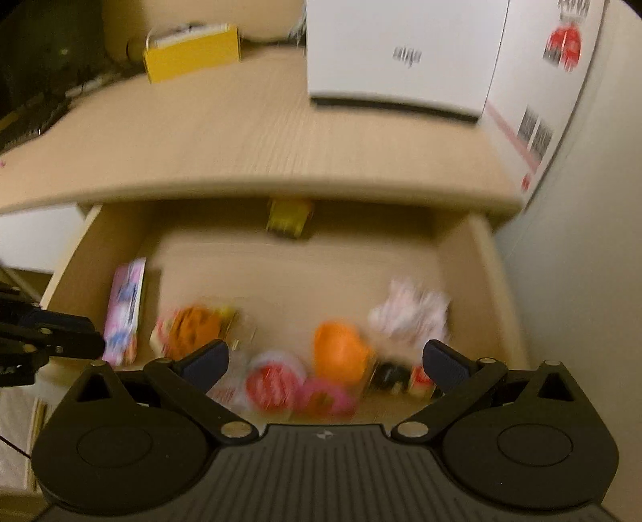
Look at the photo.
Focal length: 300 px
> distance from point 182,69 to point 171,64?
Options: 30 mm | 19 mm
30 mm
> distance from point 80,131 to point 167,383?
Options: 1062 mm | 1857 mm | 608 mm | 348 mm
608 mm
> distance from point 165,32 to point 538,196?
Options: 582 mm | 848 mm
848 mm
